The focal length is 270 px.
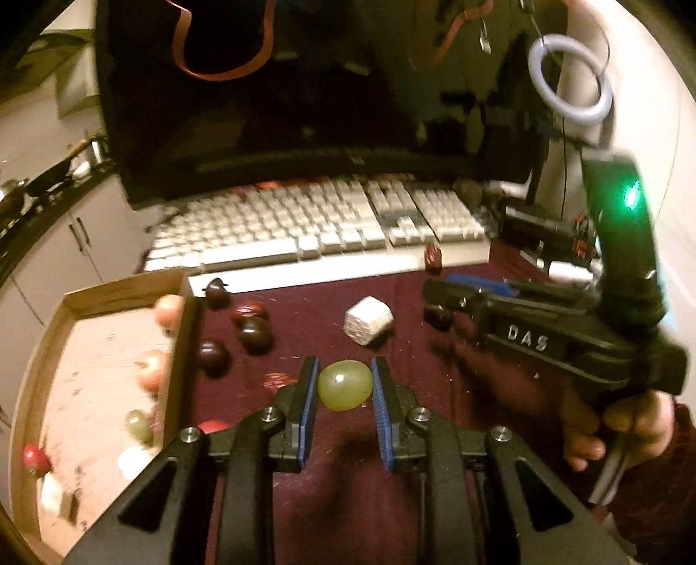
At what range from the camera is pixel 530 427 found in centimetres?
14.8

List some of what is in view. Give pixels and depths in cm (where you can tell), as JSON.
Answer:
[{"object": "shallow brown cardboard tray", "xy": [130, 295], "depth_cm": 21.7}, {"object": "small red fruit", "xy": [34, 458]}, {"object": "round pale green grape", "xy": [345, 384], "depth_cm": 10.5}]

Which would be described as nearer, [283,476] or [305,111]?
[283,476]

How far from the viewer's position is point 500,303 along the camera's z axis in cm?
11.8

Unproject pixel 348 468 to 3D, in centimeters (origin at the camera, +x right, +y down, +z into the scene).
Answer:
(0.2, 10.8, 13.9)

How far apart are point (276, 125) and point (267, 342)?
266mm

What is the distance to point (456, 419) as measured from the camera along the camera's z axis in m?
0.162

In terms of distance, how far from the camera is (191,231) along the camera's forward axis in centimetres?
27.9

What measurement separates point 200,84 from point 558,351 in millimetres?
400

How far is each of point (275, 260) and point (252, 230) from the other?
2.00 inches

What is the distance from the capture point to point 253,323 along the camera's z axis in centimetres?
20.1

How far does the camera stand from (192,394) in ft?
0.556

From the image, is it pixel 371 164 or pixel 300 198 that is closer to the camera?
pixel 300 198

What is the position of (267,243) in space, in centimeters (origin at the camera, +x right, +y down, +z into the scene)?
(-8.1, -5.3, 27.1)

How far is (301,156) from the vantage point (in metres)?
0.326

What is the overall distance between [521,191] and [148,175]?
68.7cm

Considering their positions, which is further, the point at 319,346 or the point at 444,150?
the point at 444,150

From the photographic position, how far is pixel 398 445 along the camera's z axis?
0.069 meters
